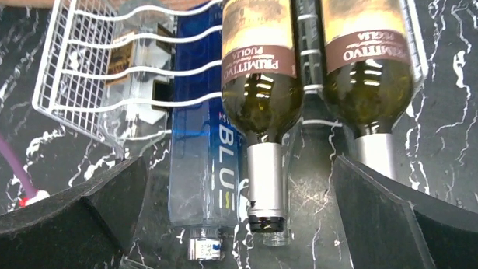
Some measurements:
Distance check: which is farther from the gripper's fingertips, the black cap at pixel (263, 224) or the blue bottle at pixel (203, 194)?

The blue bottle

From the camera's viewpoint, is the wine bottle at pixel (260, 76) to the left of the gripper?

No

Direction in the image for moving the wine bottle at pixel (260, 76) to the blue bottle at pixel (203, 194)? Answer up or down.

Down

Will moving the gripper forward by 8 centimetres undershoot the wine bottle at pixel (260, 76) at the fingertips?

Yes

